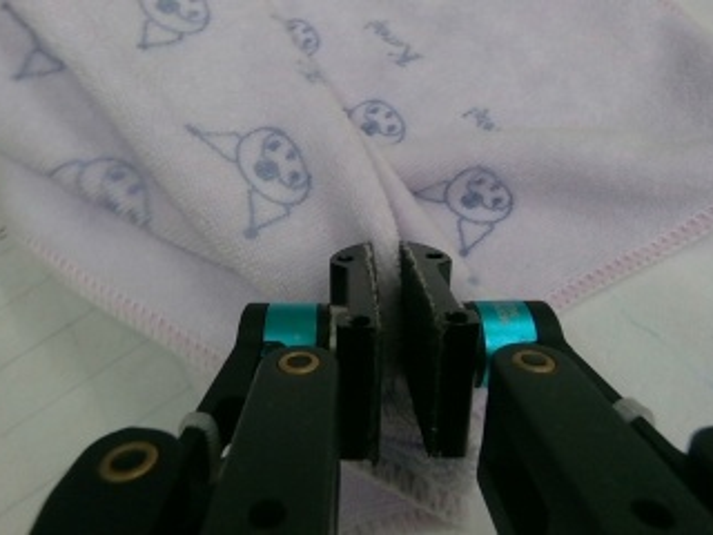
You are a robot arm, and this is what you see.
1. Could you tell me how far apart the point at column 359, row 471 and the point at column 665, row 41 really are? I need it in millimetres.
166 mm.
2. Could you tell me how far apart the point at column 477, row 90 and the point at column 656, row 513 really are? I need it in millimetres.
142 mm.
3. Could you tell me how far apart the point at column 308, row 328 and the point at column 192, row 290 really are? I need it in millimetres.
61 mm.
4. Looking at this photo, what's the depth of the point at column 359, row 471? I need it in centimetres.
9.5 cm.
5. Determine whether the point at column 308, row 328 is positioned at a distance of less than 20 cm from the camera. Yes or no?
Yes.
